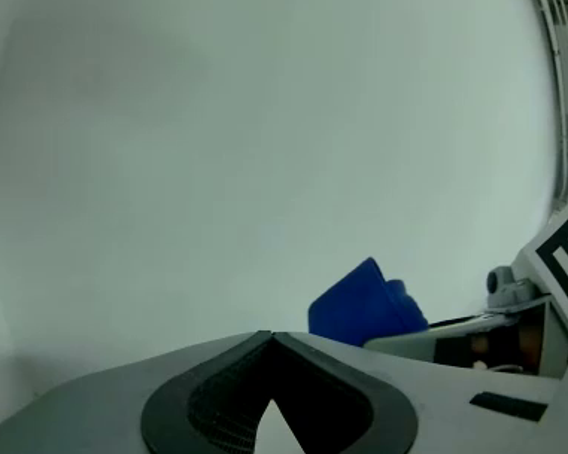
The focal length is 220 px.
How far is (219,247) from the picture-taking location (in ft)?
1.23

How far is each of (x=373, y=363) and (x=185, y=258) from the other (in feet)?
1.12

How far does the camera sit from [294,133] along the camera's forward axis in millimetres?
351

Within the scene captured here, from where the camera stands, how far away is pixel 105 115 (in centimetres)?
22.3

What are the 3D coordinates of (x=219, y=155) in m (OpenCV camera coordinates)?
(-0.094, -0.107, 0.315)

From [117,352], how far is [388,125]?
723 millimetres

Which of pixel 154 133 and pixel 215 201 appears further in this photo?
pixel 215 201

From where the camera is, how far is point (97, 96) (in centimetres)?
20.8

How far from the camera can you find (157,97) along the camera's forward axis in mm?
246

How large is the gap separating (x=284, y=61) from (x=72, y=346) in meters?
0.63

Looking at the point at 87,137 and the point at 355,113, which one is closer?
the point at 87,137

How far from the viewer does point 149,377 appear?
0.06 metres

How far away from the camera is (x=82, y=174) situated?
0.23 metres

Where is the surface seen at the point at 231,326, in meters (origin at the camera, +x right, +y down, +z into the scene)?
(-0.107, 0.211, 0.441)

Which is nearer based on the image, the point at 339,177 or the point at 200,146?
the point at 200,146

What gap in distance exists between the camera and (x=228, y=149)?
318mm

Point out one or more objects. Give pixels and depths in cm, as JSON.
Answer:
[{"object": "blue cloth", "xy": [365, 304], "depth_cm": 17.5}]

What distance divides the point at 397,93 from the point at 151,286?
599 mm
